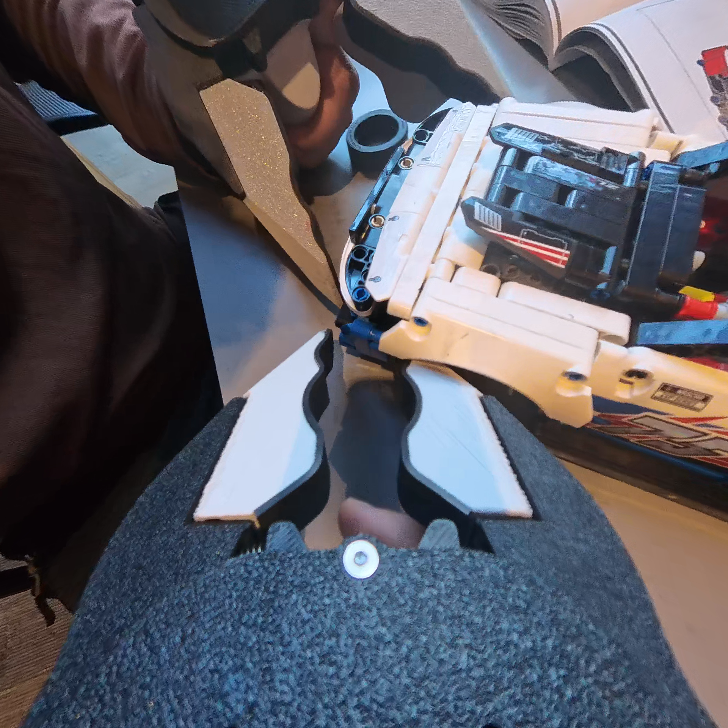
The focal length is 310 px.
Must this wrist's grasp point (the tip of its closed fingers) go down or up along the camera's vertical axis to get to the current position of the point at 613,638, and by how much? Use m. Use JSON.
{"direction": "down", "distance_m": 0.056}

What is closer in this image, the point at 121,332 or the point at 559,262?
the point at 559,262

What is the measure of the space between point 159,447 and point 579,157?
0.34 metres

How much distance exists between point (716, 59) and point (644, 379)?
22.6 centimetres

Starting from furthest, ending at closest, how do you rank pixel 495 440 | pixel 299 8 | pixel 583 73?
1. pixel 583 73
2. pixel 299 8
3. pixel 495 440

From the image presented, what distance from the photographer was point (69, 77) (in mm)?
224

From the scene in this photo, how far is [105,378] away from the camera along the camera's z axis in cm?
22.8

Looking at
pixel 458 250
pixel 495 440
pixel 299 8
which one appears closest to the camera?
pixel 495 440

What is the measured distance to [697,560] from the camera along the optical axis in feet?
0.38

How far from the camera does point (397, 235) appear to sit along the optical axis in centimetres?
11.1

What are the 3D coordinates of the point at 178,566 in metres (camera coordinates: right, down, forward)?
(-0.033, 0.036, 0.054)

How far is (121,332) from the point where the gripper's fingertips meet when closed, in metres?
0.21

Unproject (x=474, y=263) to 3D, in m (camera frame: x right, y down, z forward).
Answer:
(0.037, -0.034, 0.104)

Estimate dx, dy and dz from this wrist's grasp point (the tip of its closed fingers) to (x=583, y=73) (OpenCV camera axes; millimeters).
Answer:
(151, -185, 57)

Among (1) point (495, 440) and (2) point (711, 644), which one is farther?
(2) point (711, 644)

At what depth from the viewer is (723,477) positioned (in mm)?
110

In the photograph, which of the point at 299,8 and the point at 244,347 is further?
the point at 244,347

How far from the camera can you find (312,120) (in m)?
0.17

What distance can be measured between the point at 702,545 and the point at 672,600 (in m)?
0.03

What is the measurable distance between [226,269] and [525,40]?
0.28m

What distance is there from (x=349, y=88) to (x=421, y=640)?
0.22 metres

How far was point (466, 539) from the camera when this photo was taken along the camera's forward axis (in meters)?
0.07

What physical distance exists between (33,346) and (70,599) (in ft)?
0.69

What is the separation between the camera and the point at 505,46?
0.23 metres

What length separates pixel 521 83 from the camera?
0.22m

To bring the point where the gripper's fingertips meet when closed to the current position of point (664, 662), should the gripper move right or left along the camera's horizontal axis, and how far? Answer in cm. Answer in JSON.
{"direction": "right", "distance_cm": 4.4}

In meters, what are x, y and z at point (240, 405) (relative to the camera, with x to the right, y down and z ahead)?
(-0.037, 0.012, 0.091)
